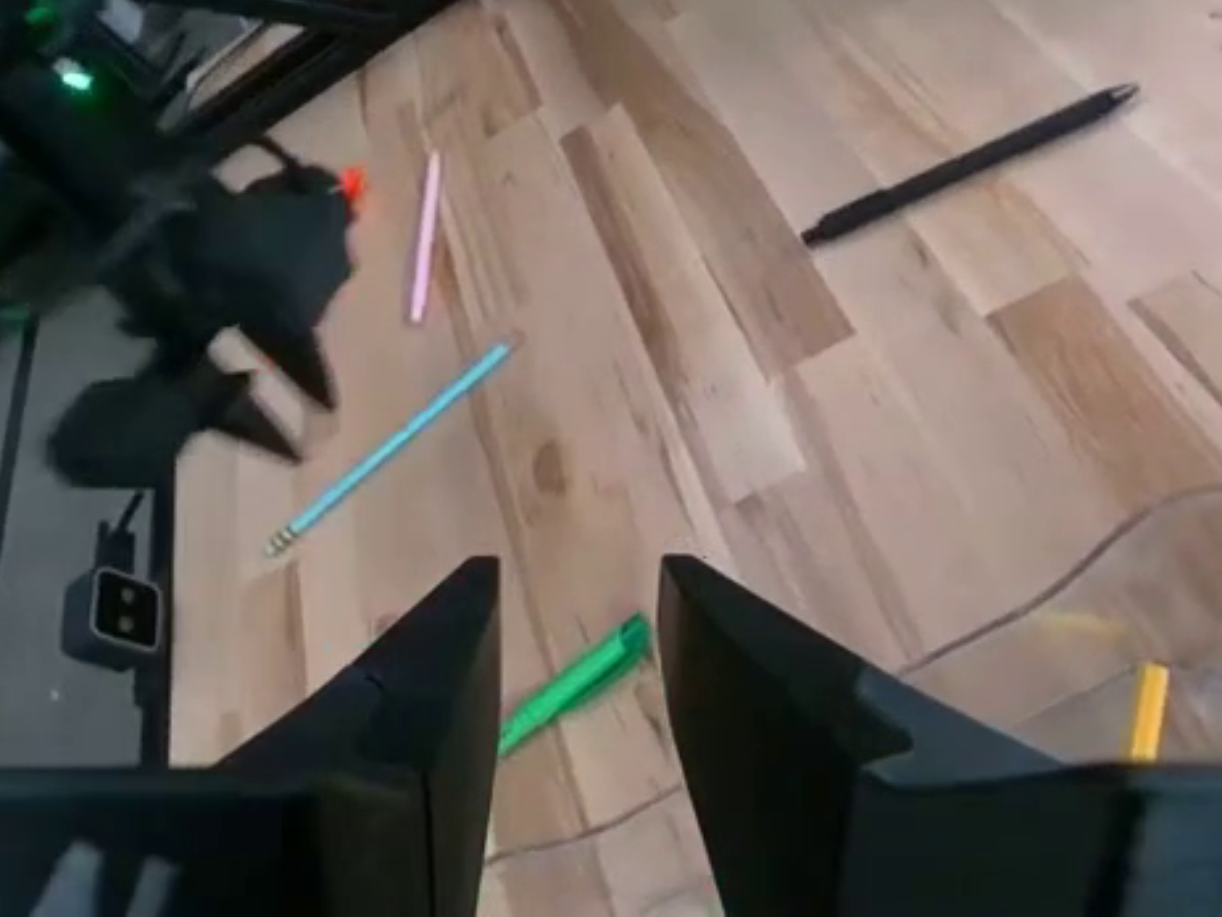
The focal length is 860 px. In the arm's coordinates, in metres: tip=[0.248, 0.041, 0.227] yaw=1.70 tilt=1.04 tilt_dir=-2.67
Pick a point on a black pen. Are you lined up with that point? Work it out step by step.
Black pen: pixel (1104, 101)
Going straight down, the gripper lands at: (895, 846)
Gap right in the picture ≈ 0.154 m
Gap up in the picture ≈ 0.279 m
Picture right, in the arm's axes = (cos(yaw), sin(yaw)) = (cos(1.70), sin(1.70)) = (-0.129, 0.992)
Picture up, in the arm's axes = (-sin(yaw), cos(yaw)) = (-0.992, -0.129)
Move = gap right × picture right + gap up × picture up = 0.154 × (-0.129, 0.992) + 0.279 × (-0.992, -0.129) = (-0.297, 0.117) m
Target = tip + move = (0.248, 0.041) + (-0.297, 0.117) = (-0.049, 0.158) m
Length of the move = √((-0.297)² + 0.117²) = 0.319 m
Lined up (within 0.02 m)? 0.319 ≥ 0.02, so no
